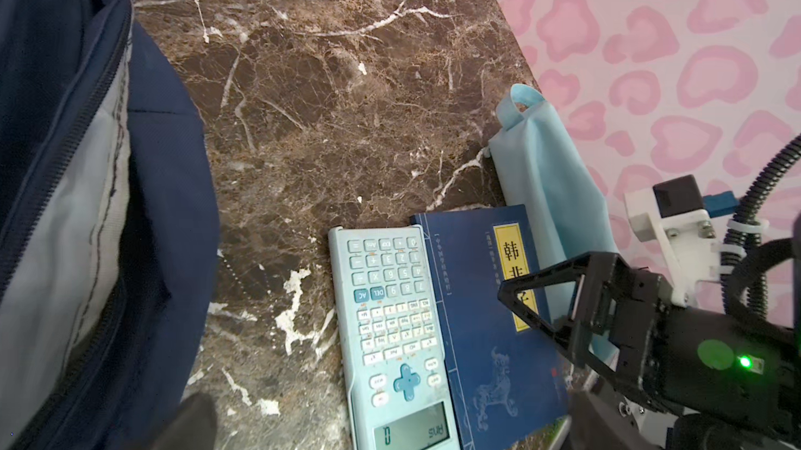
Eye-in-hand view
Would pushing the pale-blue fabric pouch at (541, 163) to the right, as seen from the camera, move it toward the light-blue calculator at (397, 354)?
no
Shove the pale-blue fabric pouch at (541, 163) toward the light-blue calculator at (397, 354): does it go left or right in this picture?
left
